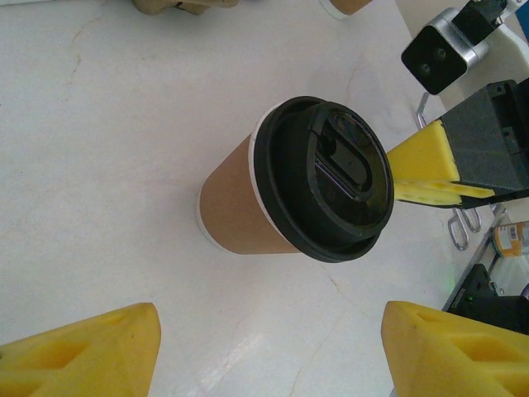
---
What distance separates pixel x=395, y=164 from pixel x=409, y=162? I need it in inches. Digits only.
0.3
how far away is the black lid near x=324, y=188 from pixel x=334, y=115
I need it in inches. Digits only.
1.4
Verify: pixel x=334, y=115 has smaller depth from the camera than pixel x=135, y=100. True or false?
true
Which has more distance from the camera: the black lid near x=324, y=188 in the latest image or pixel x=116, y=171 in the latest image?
pixel x=116, y=171 in the latest image
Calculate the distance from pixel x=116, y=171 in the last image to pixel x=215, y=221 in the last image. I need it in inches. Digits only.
2.7
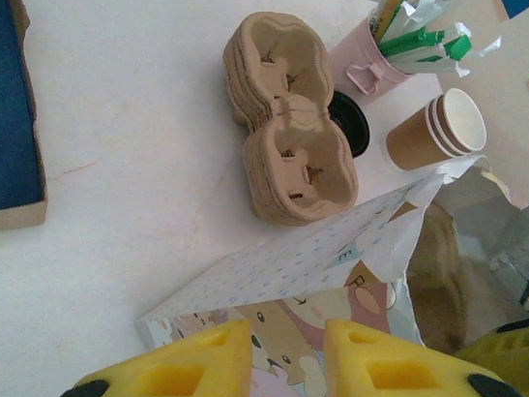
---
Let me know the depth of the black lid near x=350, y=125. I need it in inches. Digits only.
19.1
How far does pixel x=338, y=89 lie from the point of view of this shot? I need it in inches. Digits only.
18.9
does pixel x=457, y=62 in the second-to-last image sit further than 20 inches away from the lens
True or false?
false
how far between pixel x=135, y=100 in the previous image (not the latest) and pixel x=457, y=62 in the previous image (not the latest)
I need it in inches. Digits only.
8.5
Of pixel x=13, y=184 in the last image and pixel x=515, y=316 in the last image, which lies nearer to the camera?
pixel x=515, y=316 in the last image
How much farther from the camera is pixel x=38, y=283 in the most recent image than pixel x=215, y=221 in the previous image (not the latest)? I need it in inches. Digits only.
3.3
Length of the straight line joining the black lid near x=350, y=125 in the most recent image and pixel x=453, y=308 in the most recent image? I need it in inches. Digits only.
12.3
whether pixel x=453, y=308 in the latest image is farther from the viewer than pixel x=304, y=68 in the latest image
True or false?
false
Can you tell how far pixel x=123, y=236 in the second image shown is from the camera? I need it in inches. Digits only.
13.1
